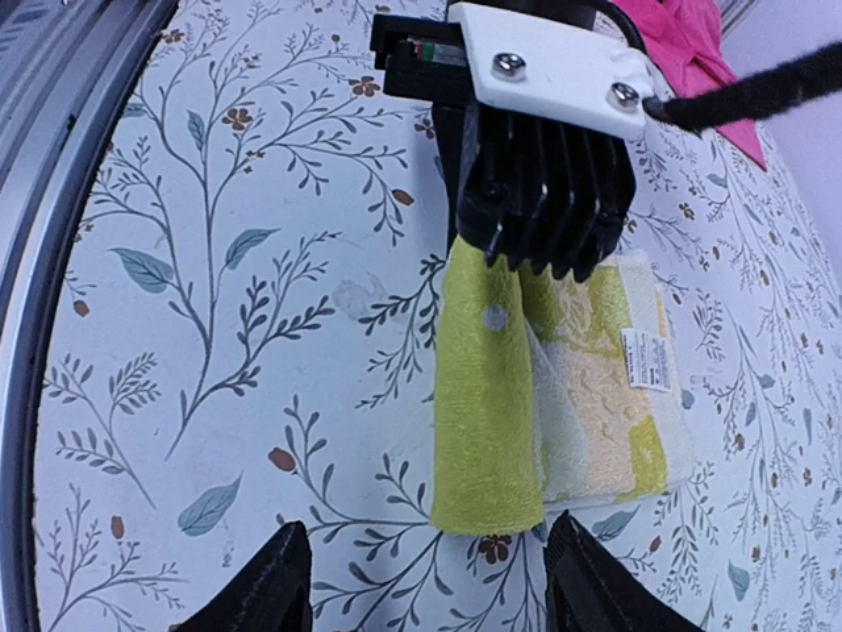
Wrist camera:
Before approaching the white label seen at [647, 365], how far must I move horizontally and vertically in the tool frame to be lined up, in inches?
Right: 4.4 in, down: 0.9 in.
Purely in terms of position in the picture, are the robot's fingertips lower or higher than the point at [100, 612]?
Higher.
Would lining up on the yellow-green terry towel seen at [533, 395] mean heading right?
Yes.
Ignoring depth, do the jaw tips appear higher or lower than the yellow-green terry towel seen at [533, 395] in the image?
Lower.
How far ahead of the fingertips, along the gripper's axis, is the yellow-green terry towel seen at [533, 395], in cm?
6.8 cm.
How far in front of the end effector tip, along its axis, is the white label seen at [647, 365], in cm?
11.1 cm.
